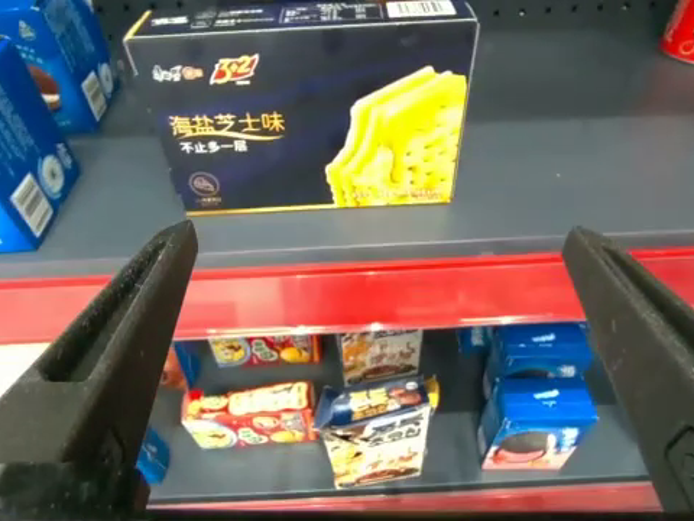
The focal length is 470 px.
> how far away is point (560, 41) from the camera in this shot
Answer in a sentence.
Measured from the camera, point (560, 41) is 0.424m away.
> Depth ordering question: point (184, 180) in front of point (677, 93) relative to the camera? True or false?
True.
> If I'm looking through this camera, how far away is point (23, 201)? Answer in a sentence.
Looking through the camera, point (23, 201) is about 0.253m away.
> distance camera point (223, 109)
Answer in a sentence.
The distance between the lens and point (223, 109) is 0.235m.
